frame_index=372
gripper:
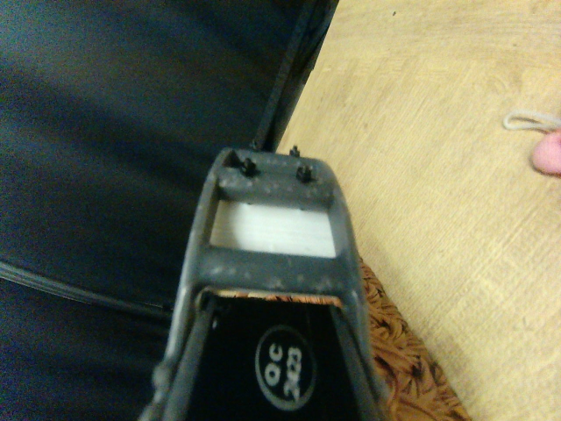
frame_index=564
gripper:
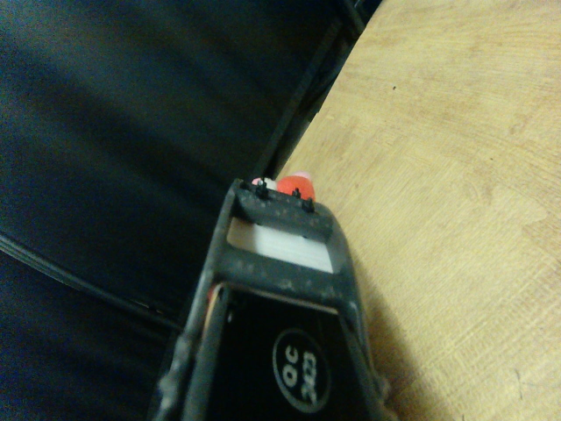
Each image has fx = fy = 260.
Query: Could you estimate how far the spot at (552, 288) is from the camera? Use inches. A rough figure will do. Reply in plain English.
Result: It's roughly 5 inches from the lens.
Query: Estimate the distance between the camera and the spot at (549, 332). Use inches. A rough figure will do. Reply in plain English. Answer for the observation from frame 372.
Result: The camera is 4 inches from the spot at (549, 332).
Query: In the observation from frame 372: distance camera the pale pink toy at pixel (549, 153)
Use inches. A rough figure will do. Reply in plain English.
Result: Roughly 5 inches from the viewpoint.
